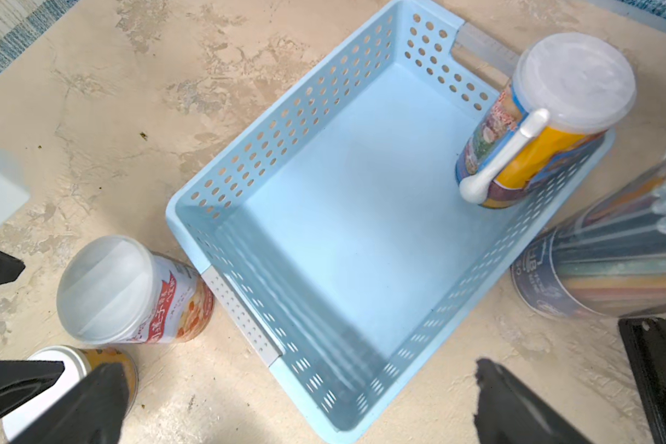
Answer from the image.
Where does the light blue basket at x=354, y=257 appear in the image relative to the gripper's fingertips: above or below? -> above
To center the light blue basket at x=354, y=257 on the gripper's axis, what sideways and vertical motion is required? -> 5.1 cm to the right; 13.1 cm down
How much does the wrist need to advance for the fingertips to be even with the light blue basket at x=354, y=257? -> 22.2 cm
